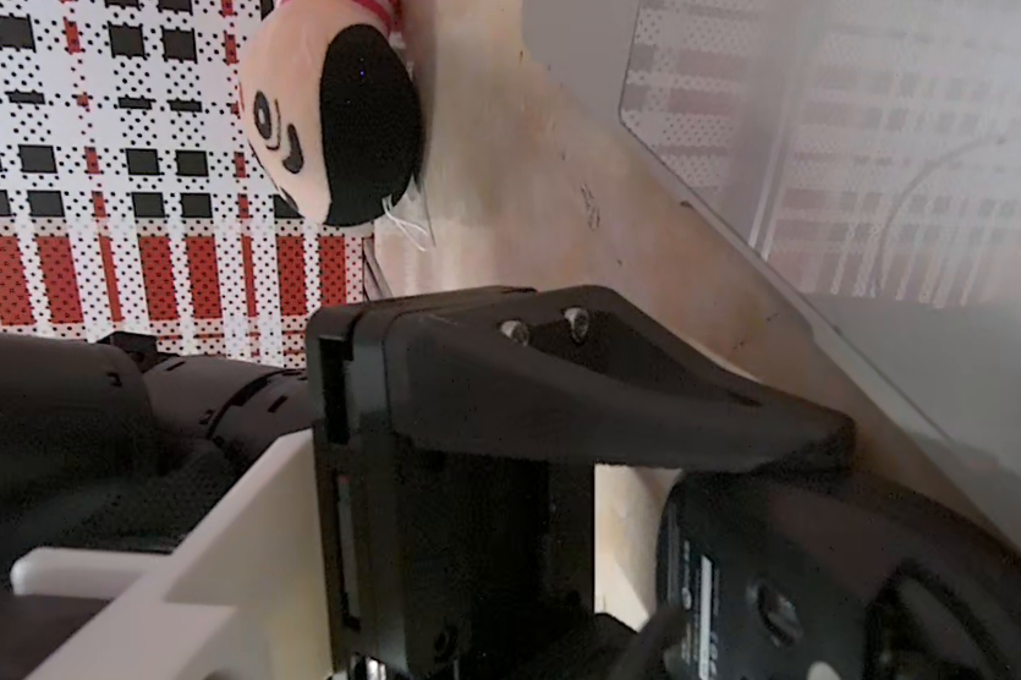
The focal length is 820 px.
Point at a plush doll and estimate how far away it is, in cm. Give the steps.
Position in the image: (329, 105)
Edge pixels: (240, 64), (389, 40)
Size in the image = √((389 − 240)² + (64 − 40)²) = 151 px
Physical size ≈ 7.9 cm
Distance from the camera = focal length × physical size ÷ size in the image = 820 × 7.9 ÷ 151 = 42.9 cm
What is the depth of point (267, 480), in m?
0.157
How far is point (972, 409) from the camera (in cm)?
11.7
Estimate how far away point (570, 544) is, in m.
0.213
